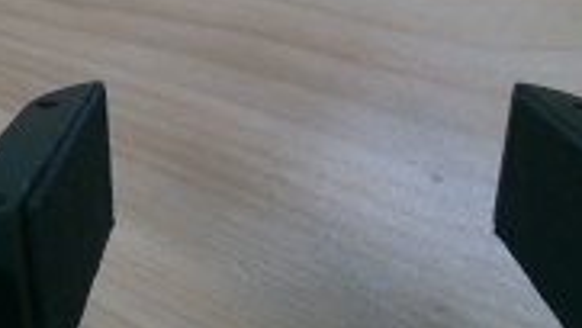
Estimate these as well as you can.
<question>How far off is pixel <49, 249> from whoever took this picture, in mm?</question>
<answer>74</answer>
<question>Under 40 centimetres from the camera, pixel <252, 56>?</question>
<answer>yes</answer>
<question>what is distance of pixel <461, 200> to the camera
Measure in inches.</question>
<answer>5.6</answer>
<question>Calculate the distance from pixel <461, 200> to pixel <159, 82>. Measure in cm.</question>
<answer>7.1</answer>
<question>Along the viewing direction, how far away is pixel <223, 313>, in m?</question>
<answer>0.137</answer>
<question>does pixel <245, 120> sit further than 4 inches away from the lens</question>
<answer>yes</answer>
